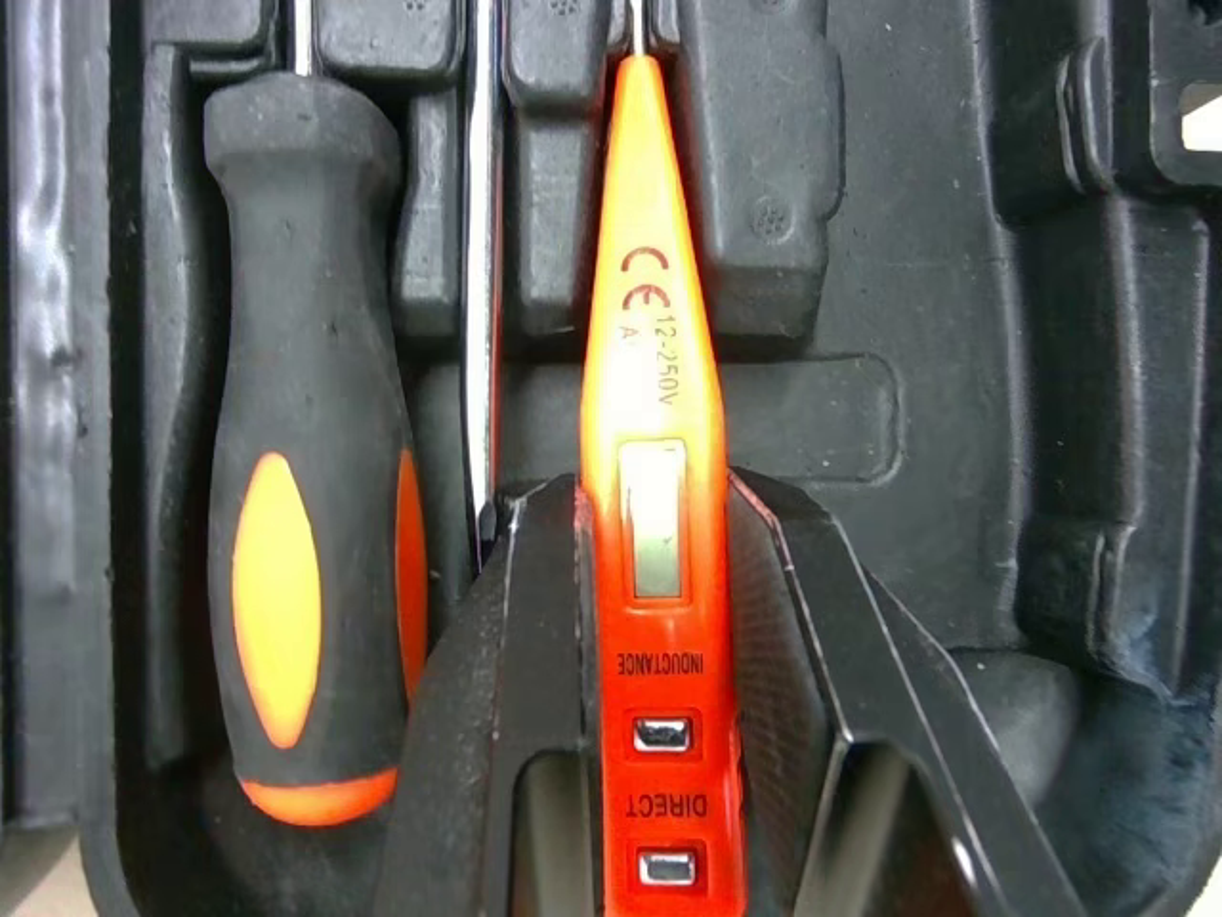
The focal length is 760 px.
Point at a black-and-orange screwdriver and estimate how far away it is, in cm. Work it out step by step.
Position in the image: (308, 478)
Endpoints: (301, 78), (325, 824)
Span in the image = √((325 − 301)² + (824 − 78)²) = 746 px
Real span ≈ 8.1 cm
Distance = focal length × real span ÷ span in the image = 760 × 8.1 ÷ 746 = 8.3 cm
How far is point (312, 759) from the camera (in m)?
0.077
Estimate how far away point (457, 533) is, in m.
0.094
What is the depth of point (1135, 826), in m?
0.098
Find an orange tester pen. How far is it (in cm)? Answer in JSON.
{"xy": [648, 287], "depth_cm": 9.3}
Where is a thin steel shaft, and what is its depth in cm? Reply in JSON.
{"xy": [482, 287], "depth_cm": 9.2}
